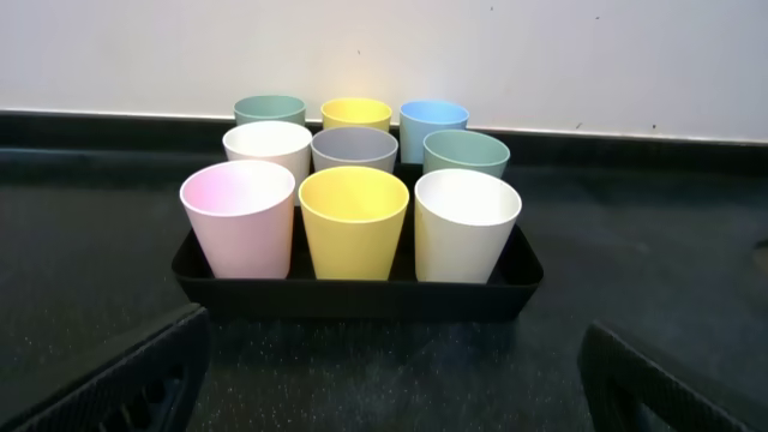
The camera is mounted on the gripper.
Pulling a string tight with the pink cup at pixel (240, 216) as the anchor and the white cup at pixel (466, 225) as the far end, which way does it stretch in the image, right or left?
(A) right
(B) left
(A)
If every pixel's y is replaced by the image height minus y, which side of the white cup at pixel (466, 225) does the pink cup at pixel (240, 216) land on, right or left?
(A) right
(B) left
(B)
